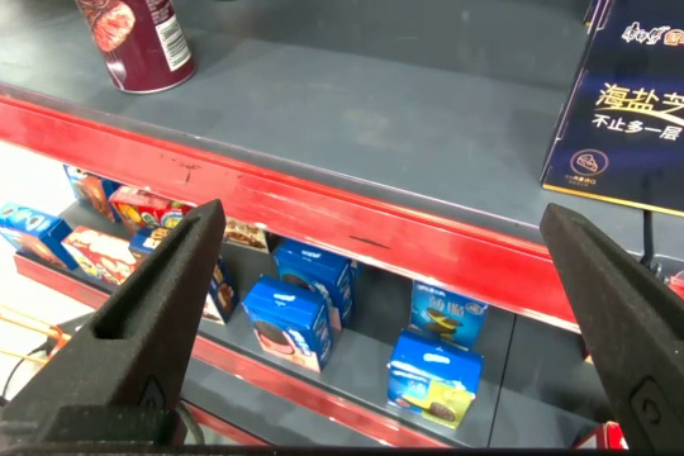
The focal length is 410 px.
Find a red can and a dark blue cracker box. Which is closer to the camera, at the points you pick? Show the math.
Red can: pixel (139, 39), depth ~ 29.4 cm
Dark blue cracker box: pixel (286, 309), depth ~ 50.9 cm
Depths: 29.4 < 50.9
Answer: red can
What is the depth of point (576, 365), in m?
0.585
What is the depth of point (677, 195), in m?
0.212
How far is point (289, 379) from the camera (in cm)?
58.9
